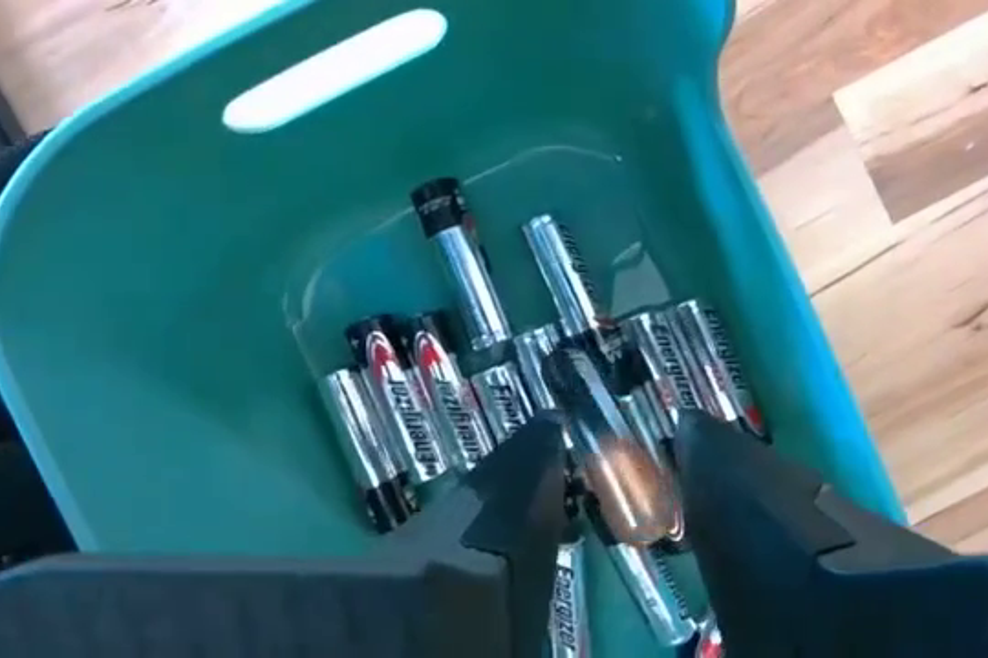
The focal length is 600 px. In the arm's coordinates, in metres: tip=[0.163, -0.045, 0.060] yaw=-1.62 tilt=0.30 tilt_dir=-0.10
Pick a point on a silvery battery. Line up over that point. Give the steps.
Silvery battery: pixel (652, 593)
Spot straight below the gripper: (610, 393)
Offset right in the picture ≈ 0.013 m
Offset up in the picture ≈ -0.058 m
Picture right, in the arm's axes = (cos(yaw), sin(yaw)) = (cos(-1.62), sin(-1.62)) = (-0.049, -0.999)
Picture up, in the arm's axes = (-sin(yaw), cos(yaw)) = (0.999, -0.049)
Move = offset right · picture right + offset up · picture up = 0.013 · (-0.049, -0.999) + (-0.058) · (0.999, -0.049) = (-0.059, -0.010) m
New position = tip + move = (0.163, -0.045) + (-0.059, -0.010) = (0.104, -0.055) m
Distance to move = √((-0.059)² + (-0.010)²) = 0.060 m
Already lined up (within 0.02 m)? 0.060 ≥ 0.02, so no
